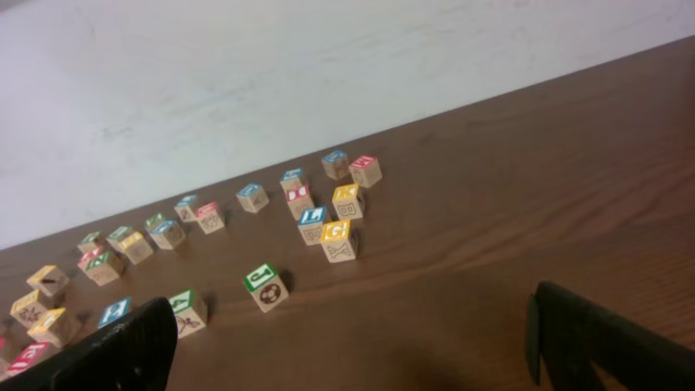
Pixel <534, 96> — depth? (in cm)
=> 54
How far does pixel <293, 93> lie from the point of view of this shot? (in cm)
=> 57
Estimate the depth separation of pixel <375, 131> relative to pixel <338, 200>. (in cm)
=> 21
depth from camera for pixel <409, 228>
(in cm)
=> 37
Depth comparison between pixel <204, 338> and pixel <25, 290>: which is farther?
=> pixel <25, 290>
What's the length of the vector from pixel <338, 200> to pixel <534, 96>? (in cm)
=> 37
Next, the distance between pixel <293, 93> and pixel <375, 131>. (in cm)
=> 15
